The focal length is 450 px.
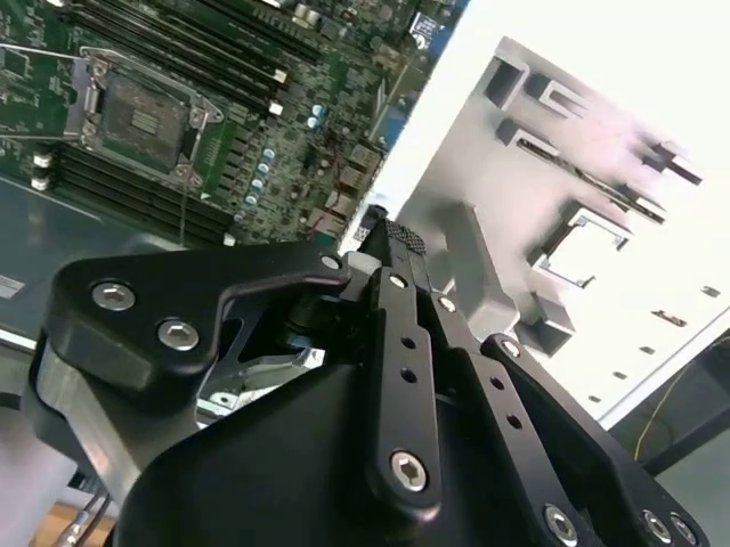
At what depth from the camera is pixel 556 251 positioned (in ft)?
1.222

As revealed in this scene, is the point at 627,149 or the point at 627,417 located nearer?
the point at 627,149

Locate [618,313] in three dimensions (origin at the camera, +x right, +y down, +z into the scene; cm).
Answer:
(24.4, 4.2, 42.9)

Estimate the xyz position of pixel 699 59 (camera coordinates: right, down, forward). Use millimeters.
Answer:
(235, -147, 311)

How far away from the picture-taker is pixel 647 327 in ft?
1.431

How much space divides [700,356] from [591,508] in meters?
1.696

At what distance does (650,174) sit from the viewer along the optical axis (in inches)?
13.76

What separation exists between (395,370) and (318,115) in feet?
0.888

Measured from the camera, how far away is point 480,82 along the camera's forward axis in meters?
0.314

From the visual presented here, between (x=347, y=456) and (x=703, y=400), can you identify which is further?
(x=703, y=400)

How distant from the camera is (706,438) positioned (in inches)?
65.35

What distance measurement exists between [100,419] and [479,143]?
326mm

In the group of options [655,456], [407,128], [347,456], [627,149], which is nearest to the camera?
[347,456]

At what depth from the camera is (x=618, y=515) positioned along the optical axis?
0.276ft

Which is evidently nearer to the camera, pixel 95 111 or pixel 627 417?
pixel 95 111

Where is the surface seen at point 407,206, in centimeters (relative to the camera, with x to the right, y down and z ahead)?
(3.7, -5.2, 37.4)

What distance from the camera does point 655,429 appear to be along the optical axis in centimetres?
169.2

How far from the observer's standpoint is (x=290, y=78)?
1.015ft

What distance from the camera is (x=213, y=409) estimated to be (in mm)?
272

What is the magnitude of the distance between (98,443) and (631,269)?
437 millimetres

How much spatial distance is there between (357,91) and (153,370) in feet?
0.945

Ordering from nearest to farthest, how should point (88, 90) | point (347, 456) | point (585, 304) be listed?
point (347, 456)
point (88, 90)
point (585, 304)

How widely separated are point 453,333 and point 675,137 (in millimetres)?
329
